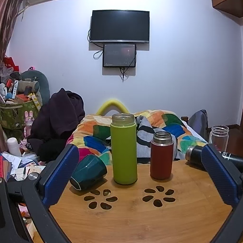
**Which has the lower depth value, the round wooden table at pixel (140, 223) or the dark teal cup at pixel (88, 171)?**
round wooden table

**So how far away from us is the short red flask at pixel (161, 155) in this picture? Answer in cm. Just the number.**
34.9

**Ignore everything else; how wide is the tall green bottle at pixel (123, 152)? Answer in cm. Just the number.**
6.1

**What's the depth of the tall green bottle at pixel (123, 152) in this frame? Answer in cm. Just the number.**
33.1

